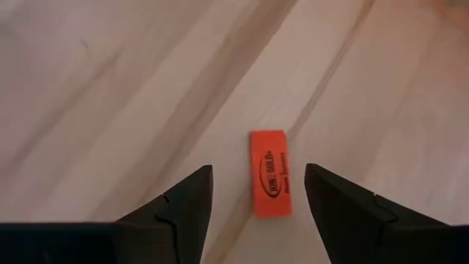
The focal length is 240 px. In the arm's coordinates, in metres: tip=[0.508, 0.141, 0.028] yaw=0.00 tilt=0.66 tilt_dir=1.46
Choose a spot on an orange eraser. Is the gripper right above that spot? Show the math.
Orange eraser: at (269, 174)
Where the gripper would land: (251, 178)
Offset right in the image ≈ 0.010 m
Offset up in the image ≈ 0.003 m
Image right, in the arm's axes = (cos(yaw), sin(yaw)) = (cos(0.00), sin(0.00)) = (1.000, 0.000)
Image up, in the arm's axes = (-sin(yaw), cos(yaw)) = (0.000, 1.000)
Move = offset right · image right + offset up · image up = 0.010 · (1.000, 0.000) + 0.003 · (0.000, 1.000) = (0.010, 0.003) m
New position = tip + move = (0.508, 0.141) + (0.010, 0.003) = (0.518, 0.144) m
Length of the move = √(0.010² + 0.003²) = 0.010 m
Lined up (within 0.02 m)? 0.010 < 0.02, so yes
